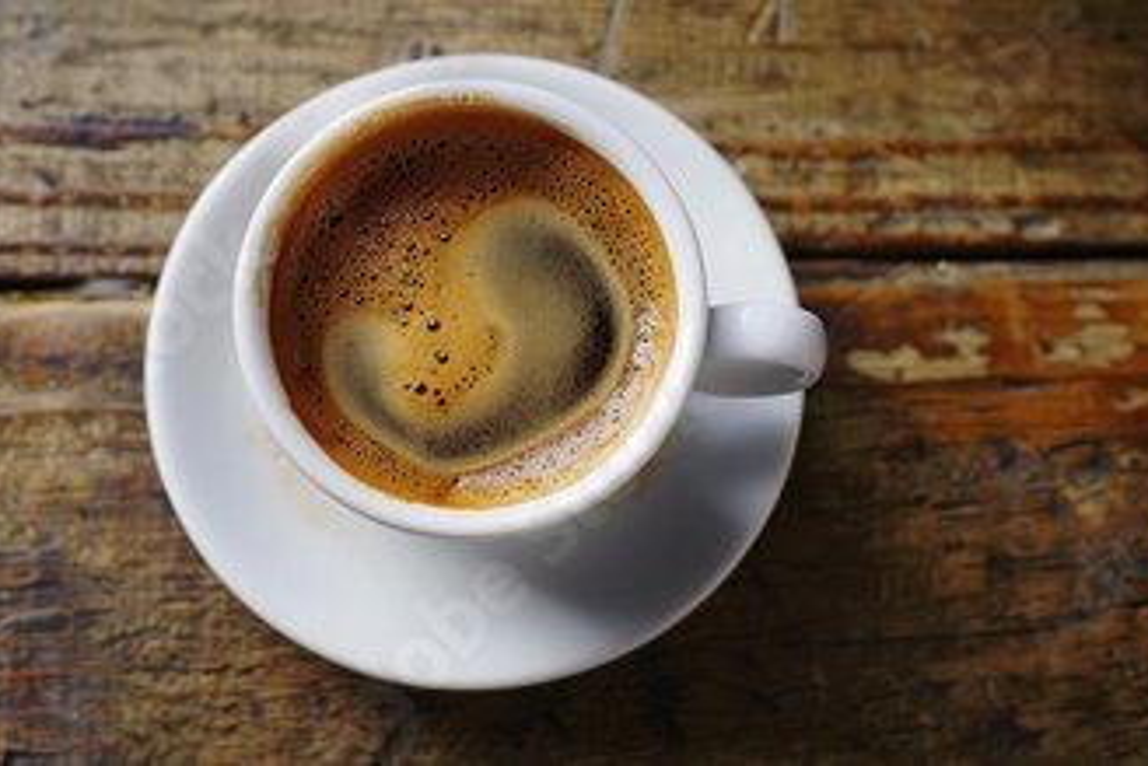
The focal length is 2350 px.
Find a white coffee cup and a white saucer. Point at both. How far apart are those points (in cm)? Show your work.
White coffee cup: pixel (691, 355), depth ~ 45.2 cm
White saucer: pixel (460, 582), depth ~ 48.9 cm
Offset across the image ~ 6.6 cm
Depth offset = 48.9 - 45.2 = 3.7 cm
Straight-line distance = sqrt(offset across the image**2 + depth offset**2) = sqrt(6.6**2 + 3.7**2) = 7.6 cm
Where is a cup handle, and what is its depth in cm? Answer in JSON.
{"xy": [761, 351], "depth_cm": 45.0}
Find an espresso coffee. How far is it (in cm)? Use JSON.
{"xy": [467, 306], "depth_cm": 48.0}
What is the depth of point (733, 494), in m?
0.49
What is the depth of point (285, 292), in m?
0.47
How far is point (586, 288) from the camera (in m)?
0.48
